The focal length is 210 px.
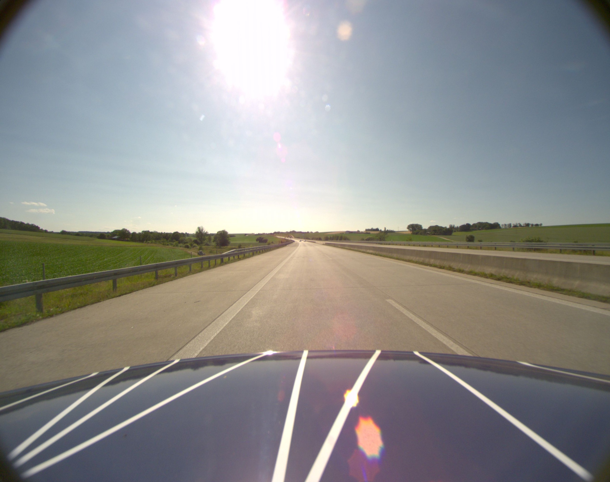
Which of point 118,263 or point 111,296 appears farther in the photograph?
point 118,263

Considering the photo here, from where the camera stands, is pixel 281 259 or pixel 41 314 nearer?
pixel 41 314

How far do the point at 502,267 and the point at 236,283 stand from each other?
9.76 metres

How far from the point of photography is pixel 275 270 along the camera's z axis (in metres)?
12.4

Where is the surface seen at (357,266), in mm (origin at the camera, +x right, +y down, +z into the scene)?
(3129, 1382, 12993)

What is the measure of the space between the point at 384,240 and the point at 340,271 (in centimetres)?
5702

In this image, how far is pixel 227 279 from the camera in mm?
9854

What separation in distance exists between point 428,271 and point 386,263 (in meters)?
4.00

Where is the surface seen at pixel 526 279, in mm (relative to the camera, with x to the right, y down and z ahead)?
(6687, 1081, 6498)

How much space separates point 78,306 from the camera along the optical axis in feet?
19.9

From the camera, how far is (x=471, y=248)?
89.4 ft

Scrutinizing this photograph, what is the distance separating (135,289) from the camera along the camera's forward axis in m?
8.26

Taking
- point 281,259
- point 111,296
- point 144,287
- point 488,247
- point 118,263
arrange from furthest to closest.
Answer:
point 118,263 > point 488,247 > point 281,259 > point 144,287 > point 111,296

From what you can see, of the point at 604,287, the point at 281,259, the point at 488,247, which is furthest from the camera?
the point at 488,247

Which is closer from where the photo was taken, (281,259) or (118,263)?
(281,259)

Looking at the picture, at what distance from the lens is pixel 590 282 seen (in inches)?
201

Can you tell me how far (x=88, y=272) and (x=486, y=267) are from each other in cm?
6492

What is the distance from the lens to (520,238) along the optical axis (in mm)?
57529

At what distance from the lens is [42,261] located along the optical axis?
6371 cm

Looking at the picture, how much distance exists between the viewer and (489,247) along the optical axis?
79.9ft

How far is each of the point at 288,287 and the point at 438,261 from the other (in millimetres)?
8073

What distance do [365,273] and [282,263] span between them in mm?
6932

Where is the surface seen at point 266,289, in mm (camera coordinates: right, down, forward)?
(-1382, 1615, 7538)
